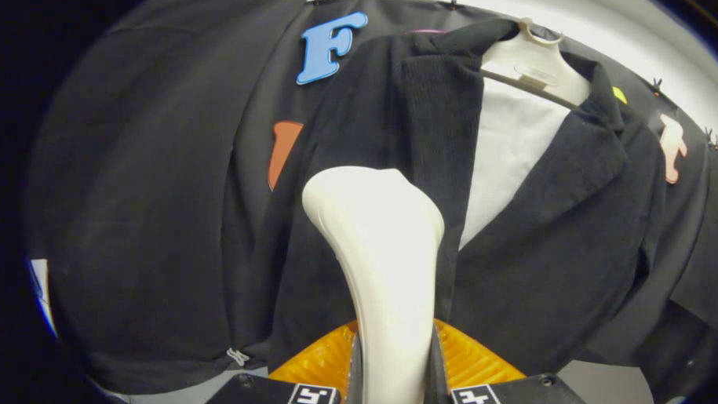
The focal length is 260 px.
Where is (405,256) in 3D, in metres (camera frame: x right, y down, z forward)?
(0.023, 0.031, 0.124)

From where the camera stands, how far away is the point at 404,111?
199 millimetres

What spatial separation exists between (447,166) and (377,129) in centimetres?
7.0

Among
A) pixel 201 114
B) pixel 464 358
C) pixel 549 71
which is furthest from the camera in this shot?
pixel 201 114

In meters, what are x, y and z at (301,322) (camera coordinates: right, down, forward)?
(-0.063, 0.137, 0.231)

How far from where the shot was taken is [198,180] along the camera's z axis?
781mm

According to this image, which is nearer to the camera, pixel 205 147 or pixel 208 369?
pixel 205 147

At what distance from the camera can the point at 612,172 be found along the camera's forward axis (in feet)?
0.435

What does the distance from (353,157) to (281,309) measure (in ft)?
0.636

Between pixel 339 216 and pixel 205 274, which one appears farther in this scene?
pixel 205 274

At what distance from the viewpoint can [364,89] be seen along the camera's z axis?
0.223 m

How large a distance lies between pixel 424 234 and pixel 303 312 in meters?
0.171

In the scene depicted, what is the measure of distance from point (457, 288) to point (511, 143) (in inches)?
5.63

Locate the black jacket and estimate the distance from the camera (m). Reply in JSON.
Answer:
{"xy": [558, 249], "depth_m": 0.154}

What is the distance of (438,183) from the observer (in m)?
0.186

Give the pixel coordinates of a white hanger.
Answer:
[532, 65]

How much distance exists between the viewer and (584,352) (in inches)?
5.28

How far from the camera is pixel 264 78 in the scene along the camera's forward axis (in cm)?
79.0

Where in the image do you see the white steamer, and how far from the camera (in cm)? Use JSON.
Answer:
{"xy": [381, 263], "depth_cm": 12.0}

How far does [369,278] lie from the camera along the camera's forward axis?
0.119 m
